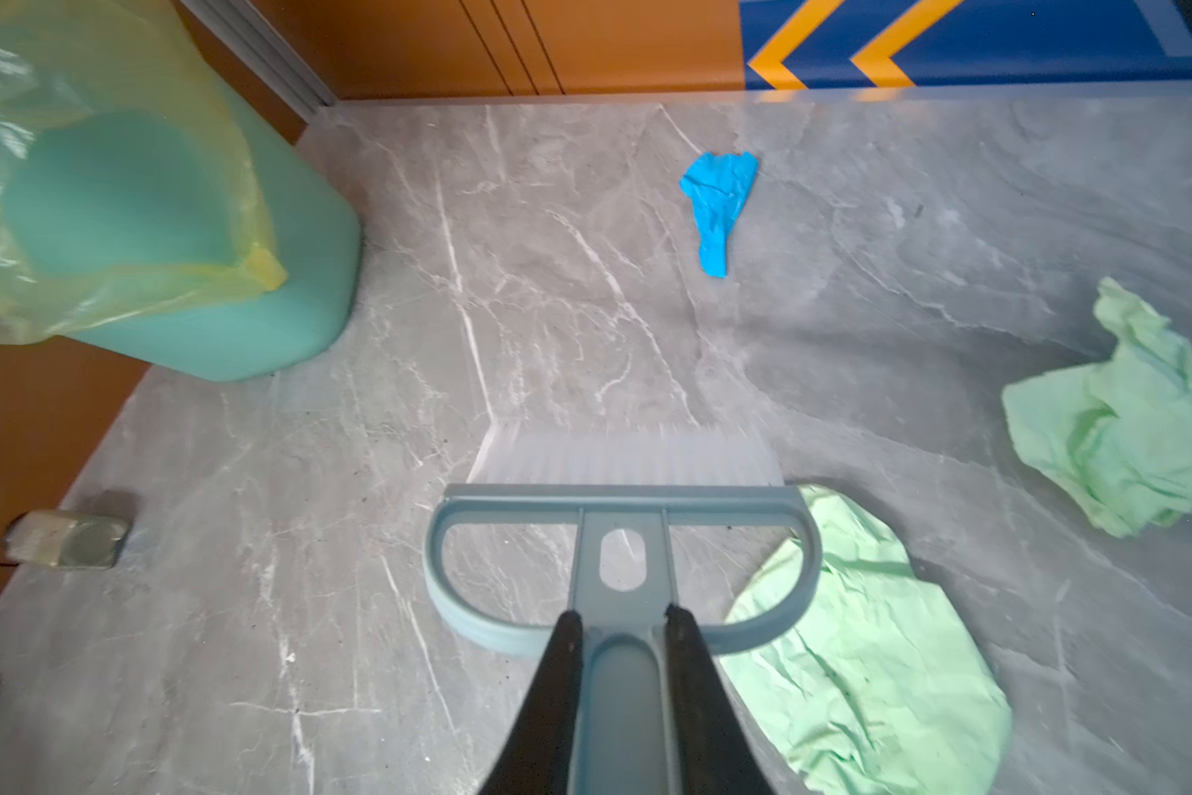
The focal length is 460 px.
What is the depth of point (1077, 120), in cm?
29.9
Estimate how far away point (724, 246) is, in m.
0.34
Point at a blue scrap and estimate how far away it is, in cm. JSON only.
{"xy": [720, 176], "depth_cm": 35.8}
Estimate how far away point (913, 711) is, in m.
0.22
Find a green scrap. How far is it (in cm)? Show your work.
Pixel: (875, 699)
Opposite edges: (769, 739), (946, 598)
Apparent size = sqrt((946 - 769)^2 + (739 - 598)^2) = 226 px
Actual size: about 10.9 cm
Depth = focal length * actual size / apparent size = 460 * 10.9 / 226 = 22.2 cm
